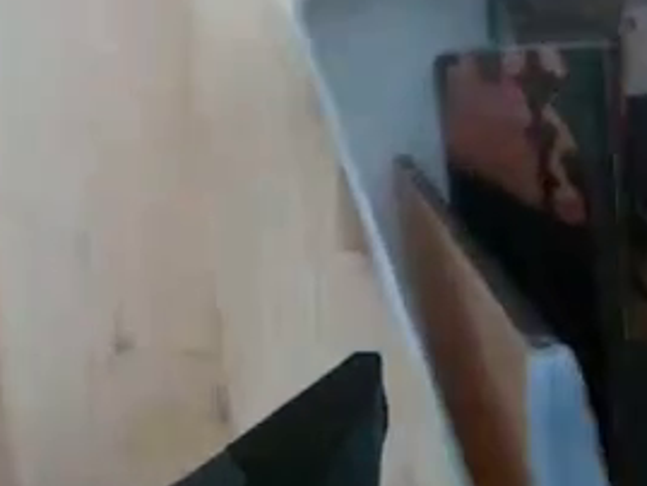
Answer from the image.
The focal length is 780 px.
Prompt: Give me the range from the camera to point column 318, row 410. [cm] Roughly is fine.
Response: 8

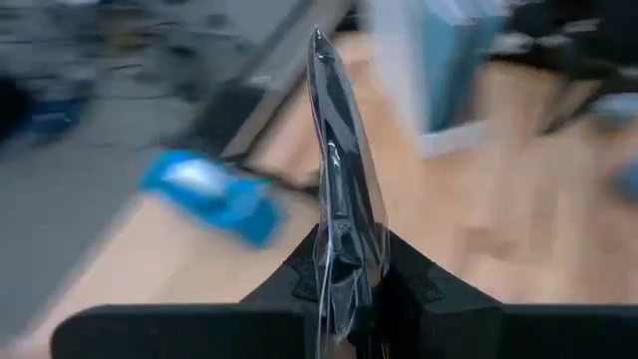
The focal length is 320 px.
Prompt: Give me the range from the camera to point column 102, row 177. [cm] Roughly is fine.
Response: 166

